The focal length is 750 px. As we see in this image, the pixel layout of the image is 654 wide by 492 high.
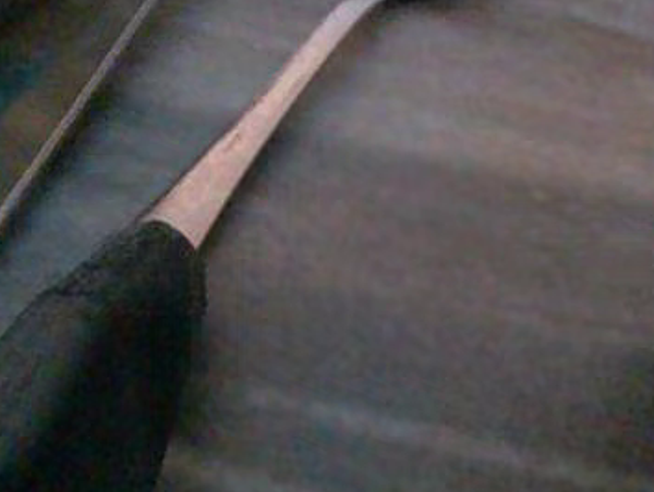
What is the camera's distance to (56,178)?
0.12 meters

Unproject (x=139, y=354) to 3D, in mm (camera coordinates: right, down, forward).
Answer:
(-19, 11, 78)

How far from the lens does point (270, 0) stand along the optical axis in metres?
0.14

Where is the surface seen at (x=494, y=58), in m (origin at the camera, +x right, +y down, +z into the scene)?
(0.031, -0.034, 0.132)

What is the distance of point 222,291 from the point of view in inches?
4.19

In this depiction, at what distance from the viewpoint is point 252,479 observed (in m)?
0.09

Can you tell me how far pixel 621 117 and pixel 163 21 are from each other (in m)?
0.08

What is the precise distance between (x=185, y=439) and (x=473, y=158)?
62 millimetres

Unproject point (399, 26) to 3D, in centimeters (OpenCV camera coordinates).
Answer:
(1.4, -4.1, 13.6)

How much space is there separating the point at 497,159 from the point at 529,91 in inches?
0.69

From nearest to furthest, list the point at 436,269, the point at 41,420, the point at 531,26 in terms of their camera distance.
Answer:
the point at 41,420
the point at 436,269
the point at 531,26

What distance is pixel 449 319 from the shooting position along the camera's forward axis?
10.3 cm

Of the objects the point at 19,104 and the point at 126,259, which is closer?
the point at 126,259

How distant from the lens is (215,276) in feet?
0.35

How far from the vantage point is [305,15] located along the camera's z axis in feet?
0.45

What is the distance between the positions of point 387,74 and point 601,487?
7.6cm

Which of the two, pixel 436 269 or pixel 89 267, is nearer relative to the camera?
pixel 89 267

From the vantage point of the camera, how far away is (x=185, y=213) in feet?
0.36

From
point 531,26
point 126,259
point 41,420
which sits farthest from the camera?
point 531,26

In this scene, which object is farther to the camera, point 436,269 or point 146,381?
point 436,269

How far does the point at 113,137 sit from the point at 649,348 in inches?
3.45

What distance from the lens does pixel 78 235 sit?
110mm
